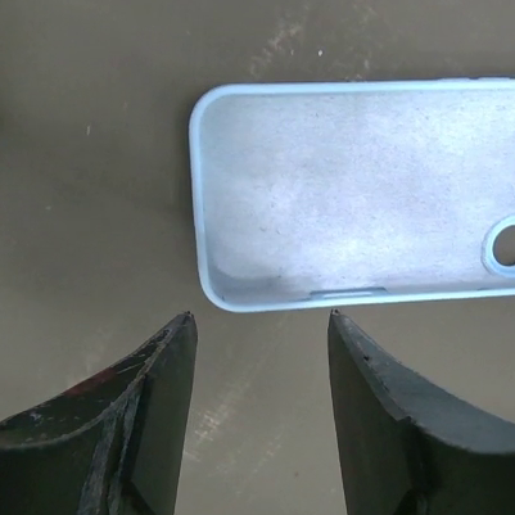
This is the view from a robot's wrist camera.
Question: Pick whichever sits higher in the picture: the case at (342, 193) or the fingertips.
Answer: the case at (342, 193)

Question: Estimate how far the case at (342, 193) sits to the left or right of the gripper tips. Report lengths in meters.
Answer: right by 0.027

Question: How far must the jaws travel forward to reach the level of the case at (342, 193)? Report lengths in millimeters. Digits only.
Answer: 49

